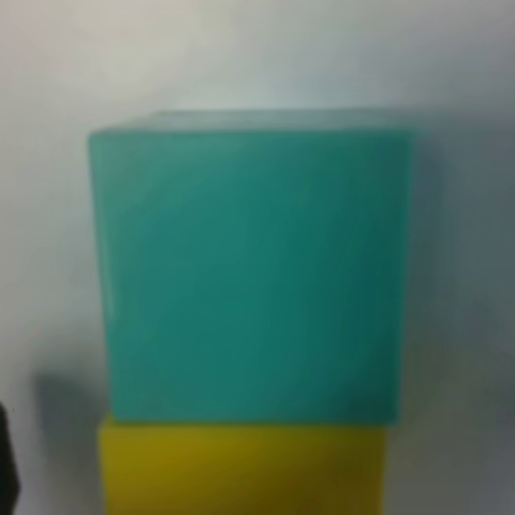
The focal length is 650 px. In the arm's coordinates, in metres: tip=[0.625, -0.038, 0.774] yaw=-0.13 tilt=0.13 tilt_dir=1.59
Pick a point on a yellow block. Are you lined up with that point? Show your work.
Yellow block: pixel (244, 467)
Where the gripper would land: (268, 420)
Offset right in the image ≈ -0.005 m
Offset up in the image ≈ 0.005 m (as if seen from straight overhead; perspective puts the point's pixel below the landing spot)
Image right, in the arm's axes = (cos(yaw), sin(yaw)) = (cos(-0.13), sin(-0.13)) = (0.992, -0.130)
Image up, in the arm's axes = (-sin(yaw), cos(yaw)) = (0.130, 0.992)
Move = offset right × image right + offset up × image up = -0.005 × (0.992, -0.130) + 0.005 × (0.130, 0.992) = (-0.004, 0.006) m
Goal = tip + move = (0.625, -0.038) + (-0.004, 0.006) = (0.621, -0.032) m
Distance to move = √((-0.004)² + 0.006²) = 0.007 m
Lined up (within 0.02 m)? 0.007 < 0.02, so yes
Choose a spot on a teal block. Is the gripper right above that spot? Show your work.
Teal block: pixel (251, 263)
Where the gripper would land: (268, 420)
Offset right in the image ≈ -0.004 m
Offset up in the image ≈ 0.037 m
Image right, in the arm's axes = (cos(yaw), sin(yaw)) = (cos(-0.13), sin(-0.13)) = (0.992, -0.130)
Image up, in the arm's axes = (-sin(yaw), cos(yaw)) = (0.130, 0.992)
Move = offset right × image right + offset up × image up = -0.004 × (0.992, -0.130) + 0.037 × (0.130, 0.992) = (0.001, 0.037) m
Goal = tip + move = (0.625, -0.038) + (0.001, 0.037) = (0.626, -0.001) m
Distance to move = √(0.001² + 0.037²) = 0.037 m
Lined up (within 0.02 m)? 0.037 ≥ 0.02, so no
